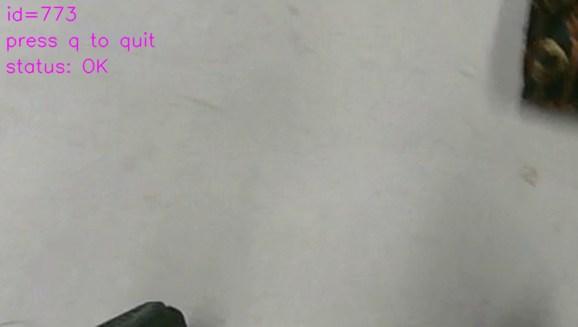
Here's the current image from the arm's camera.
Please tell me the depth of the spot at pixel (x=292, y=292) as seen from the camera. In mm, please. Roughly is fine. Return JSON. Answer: {"estimate_mm": 178}
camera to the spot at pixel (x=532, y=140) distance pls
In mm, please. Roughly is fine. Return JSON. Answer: {"estimate_mm": 188}
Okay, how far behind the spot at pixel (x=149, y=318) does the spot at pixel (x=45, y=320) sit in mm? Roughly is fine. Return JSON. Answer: {"estimate_mm": 40}
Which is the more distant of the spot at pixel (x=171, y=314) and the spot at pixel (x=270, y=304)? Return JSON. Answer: {"estimate": "spot at pixel (x=270, y=304)"}
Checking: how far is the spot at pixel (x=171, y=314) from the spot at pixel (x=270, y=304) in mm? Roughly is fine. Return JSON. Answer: {"estimate_mm": 32}
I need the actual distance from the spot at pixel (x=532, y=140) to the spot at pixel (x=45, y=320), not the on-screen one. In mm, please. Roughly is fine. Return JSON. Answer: {"estimate_mm": 128}
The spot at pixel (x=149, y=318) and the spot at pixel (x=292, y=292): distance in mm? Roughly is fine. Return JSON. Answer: {"estimate_mm": 47}
